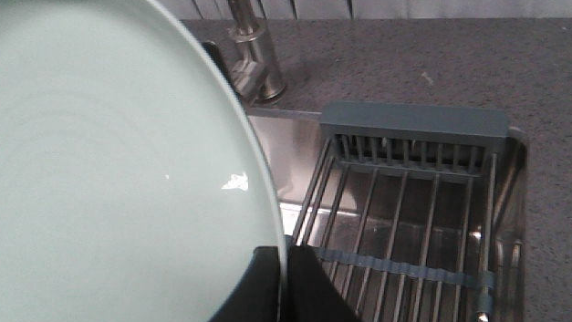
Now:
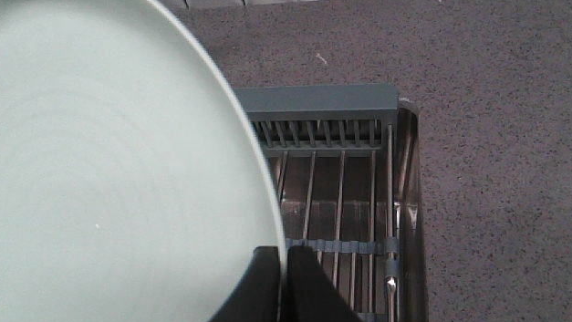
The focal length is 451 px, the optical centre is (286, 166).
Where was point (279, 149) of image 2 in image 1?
[370, 165]
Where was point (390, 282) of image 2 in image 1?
[482, 318]
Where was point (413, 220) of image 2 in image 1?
[515, 257]
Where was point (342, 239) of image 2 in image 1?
[428, 265]
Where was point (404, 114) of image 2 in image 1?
[511, 144]
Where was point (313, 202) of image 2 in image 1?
[400, 223]
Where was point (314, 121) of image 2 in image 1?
[410, 141]
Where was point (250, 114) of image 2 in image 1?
[344, 127]
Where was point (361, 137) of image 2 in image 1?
[460, 162]
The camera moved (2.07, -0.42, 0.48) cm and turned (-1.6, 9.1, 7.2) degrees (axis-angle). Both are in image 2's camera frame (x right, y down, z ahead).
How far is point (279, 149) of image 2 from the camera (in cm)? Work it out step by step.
Match in image 1: (370, 165)
Lens distortion: small
Without the rotation = (370, 165) rotated by (1.6, -9.1, -7.2) degrees = (296, 147)
Parallax in x = 296 - 279 = 17 px
Pixels from centre = 296 - 286 = 10 px
Depth = (focal length × move right - pixels from centre × move ahead) / parallax = (451 × 2.07 - 10 × 0.48) / 17 = (933.57 - 4.8) / 17 = 928.77 / 17 = 54.6 cm
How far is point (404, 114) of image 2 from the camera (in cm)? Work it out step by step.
Match in image 1: (511, 144)
Lens distortion: small
Without the rotation = (511, 144) rotated by (1.6, -9.1, -7.2) degrees = (423, 111)
Parallax in x = 423 - 404 = 19 px
Pixels from centre = 423 - 286 = 137 px
Depth = (focal length × move right - pixels from centre × move ahead) / parallax = (451 × 2.07 - 137 × 0.48) / 19 = (933.57 - 65.76) / 19 = 867.81 / 19 = 45.7 cm
